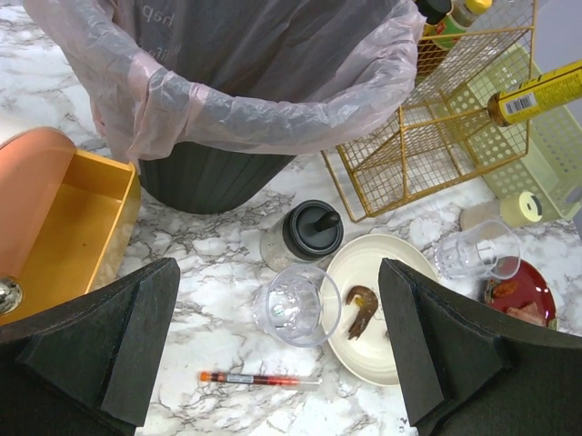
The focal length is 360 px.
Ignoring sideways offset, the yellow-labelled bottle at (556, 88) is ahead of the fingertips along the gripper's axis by 26.9 cm.
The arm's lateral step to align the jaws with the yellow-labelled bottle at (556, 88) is 28.7 cm to the right.
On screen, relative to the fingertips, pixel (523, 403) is lower.
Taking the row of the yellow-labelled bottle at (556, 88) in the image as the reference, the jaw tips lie below it.
